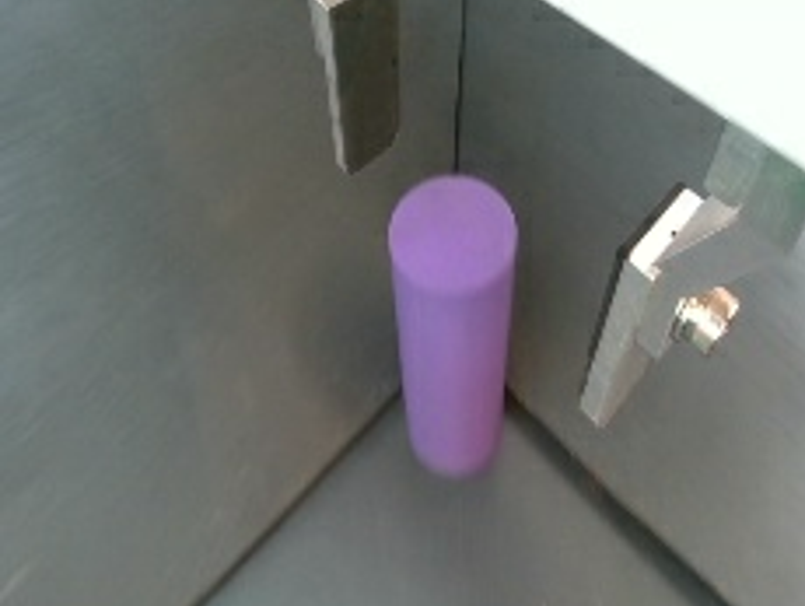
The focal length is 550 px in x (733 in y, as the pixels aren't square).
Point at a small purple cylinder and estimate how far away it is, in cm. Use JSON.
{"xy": [453, 239], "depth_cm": 21.0}
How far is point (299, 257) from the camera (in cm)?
26.3
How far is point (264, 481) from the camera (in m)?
0.256
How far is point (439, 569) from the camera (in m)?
0.255
